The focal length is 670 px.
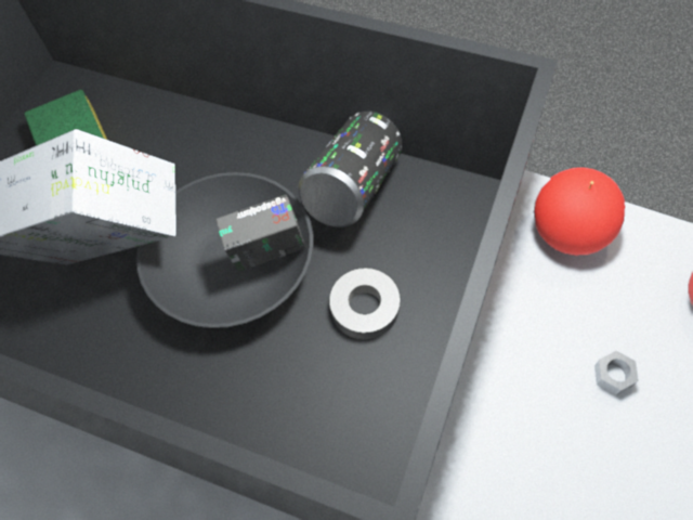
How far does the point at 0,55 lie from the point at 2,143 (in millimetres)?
98

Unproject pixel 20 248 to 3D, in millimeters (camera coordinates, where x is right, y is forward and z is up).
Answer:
(-301, 616, 10)

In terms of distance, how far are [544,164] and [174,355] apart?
1409 mm

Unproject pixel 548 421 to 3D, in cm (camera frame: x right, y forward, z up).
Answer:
(17.8, 59.1, -14.3)

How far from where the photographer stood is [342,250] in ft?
2.23

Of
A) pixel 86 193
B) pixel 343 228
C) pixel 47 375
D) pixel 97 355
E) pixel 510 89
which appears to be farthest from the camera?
pixel 343 228

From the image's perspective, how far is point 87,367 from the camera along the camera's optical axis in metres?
0.64

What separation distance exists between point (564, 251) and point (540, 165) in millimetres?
1235

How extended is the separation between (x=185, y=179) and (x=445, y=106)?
0.29 meters

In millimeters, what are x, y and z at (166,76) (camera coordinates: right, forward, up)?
(-208, 773, 212)

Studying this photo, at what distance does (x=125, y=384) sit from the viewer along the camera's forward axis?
62.6 centimetres

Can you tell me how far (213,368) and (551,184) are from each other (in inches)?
14.27

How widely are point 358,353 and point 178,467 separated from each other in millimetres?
188

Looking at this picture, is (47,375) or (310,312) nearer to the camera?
(47,375)

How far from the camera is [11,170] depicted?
578mm

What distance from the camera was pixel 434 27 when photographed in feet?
6.81

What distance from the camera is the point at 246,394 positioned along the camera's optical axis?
2.018ft

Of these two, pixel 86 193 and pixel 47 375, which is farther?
pixel 86 193

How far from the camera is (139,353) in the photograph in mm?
640

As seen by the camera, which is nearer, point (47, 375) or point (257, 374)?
point (47, 375)

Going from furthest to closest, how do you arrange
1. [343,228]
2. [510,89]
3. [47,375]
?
[343,228], [510,89], [47,375]

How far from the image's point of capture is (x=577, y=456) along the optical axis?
1.889 ft

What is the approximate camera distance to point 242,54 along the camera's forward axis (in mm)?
690
